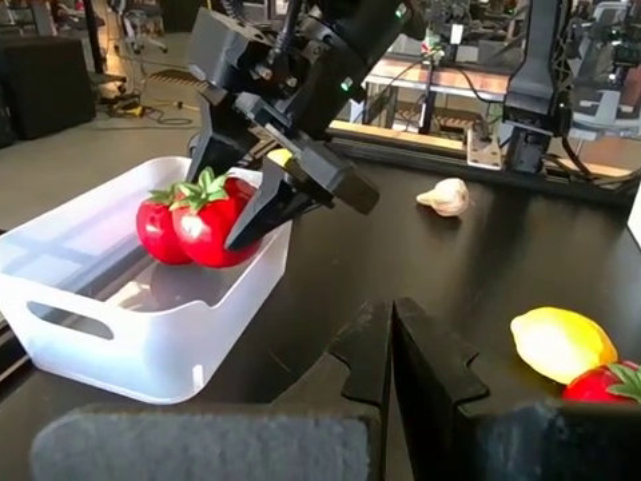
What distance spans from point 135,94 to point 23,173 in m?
1.674

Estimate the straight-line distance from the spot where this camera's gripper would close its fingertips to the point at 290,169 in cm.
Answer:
17.8

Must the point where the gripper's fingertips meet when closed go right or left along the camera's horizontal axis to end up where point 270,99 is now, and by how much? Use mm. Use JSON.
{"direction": "left", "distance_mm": 50}

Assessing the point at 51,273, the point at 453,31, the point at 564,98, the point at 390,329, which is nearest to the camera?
the point at 390,329

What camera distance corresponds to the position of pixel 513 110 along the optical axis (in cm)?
57.4

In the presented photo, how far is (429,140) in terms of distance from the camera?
0.745 meters

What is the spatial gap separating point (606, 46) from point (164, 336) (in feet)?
6.539

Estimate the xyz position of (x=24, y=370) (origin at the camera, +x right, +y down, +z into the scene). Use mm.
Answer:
(-189, 84, 290)

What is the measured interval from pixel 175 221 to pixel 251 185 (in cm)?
6.2

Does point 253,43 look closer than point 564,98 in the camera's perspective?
Yes

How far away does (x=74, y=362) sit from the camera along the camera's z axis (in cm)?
27.1

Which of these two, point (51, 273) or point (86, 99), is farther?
point (86, 99)

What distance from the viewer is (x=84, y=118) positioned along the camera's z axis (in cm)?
347.1

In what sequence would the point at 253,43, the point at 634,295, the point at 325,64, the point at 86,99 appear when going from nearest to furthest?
the point at 253,43 < the point at 325,64 < the point at 634,295 < the point at 86,99

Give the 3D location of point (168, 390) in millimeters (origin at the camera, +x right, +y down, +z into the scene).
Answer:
(-91, 91, 267)

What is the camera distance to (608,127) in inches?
99.07

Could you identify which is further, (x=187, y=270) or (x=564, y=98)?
(x=564, y=98)

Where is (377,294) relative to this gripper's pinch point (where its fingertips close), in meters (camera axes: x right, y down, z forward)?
(0.032, 0.027, 0.269)

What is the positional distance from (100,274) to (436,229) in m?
0.335

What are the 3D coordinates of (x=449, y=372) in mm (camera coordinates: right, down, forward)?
(20, 20, 66)

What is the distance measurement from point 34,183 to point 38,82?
0.986m

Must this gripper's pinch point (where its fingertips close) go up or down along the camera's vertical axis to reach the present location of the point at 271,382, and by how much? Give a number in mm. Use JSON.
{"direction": "down", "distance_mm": 74}

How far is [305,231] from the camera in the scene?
0.465m

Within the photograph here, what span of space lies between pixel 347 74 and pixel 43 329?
0.793ft

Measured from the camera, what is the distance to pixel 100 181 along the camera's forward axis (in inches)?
102.97

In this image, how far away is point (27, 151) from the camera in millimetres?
2946

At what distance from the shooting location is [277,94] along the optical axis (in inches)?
10.66
